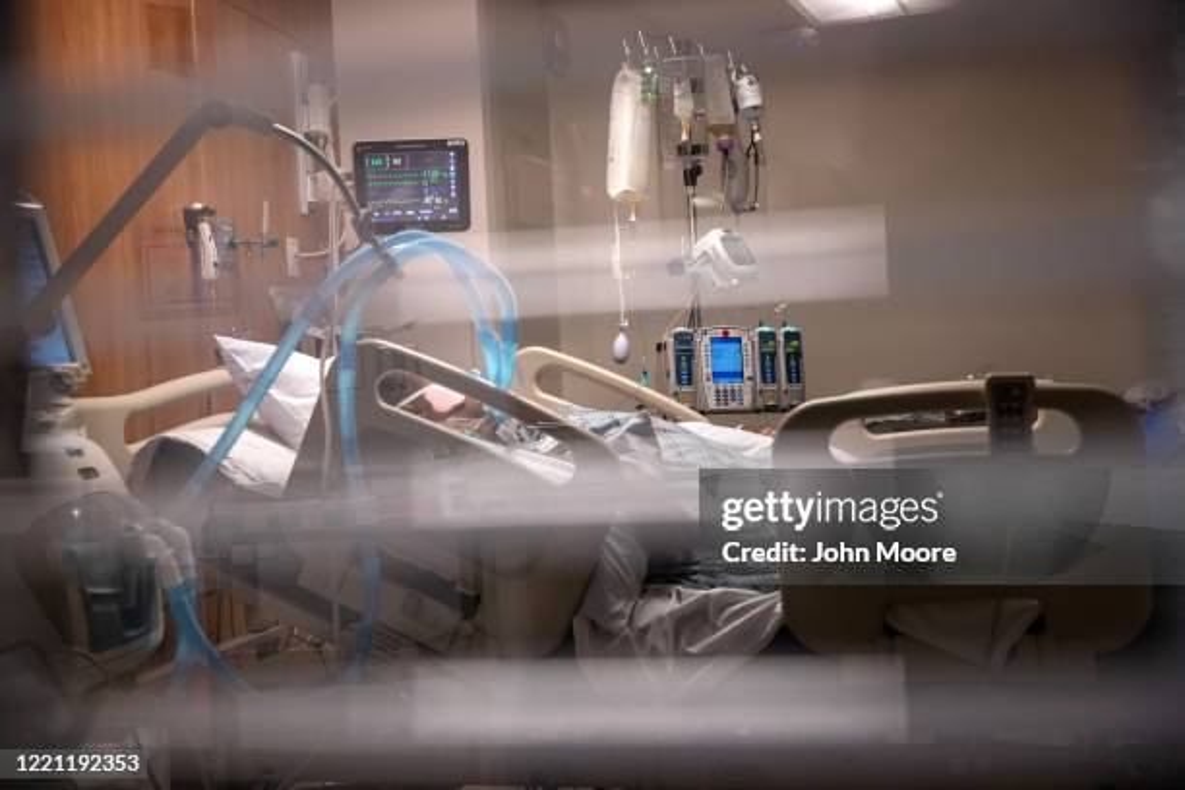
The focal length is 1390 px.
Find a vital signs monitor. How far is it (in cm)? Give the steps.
Pixel: (413, 184)
Edge pixels: (355, 175), (467, 192)
Size in pixels = √((467 − 355)² + (192 − 175)²) = 113 px
Actual size ≈ 26.8 cm
Distance from the camera = focal length × actual size ÷ size in pixels = 1390 × 26.8 ÷ 113 = 329.7 cm
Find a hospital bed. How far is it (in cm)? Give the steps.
Pixel: (804, 442)
Edge pixels: (84, 411), (1137, 558)
Size in pixels = √((1137 − 84)² + (558 − 411)²) = 1063 px
Actual size ≈ 192.8 cm
Distance from the camera = focal length × actual size ÷ size in pixels = 1390 × 192.8 ÷ 1063 = 252.1 cm
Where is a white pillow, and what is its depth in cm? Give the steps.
Pixel: (285, 388)
Edge pixels: (219, 335), (308, 419)
Size in pixels = √((308 − 219)² + (419 − 335)²) = 122 px
Actual size ≈ 27.7 cm
Distance from the camera = focal length × actual size ÷ size in pixels = 1390 × 27.7 ÷ 122 = 315.6 cm
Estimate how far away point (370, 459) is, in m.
2.712
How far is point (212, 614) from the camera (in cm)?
288.4
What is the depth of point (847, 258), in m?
4.624
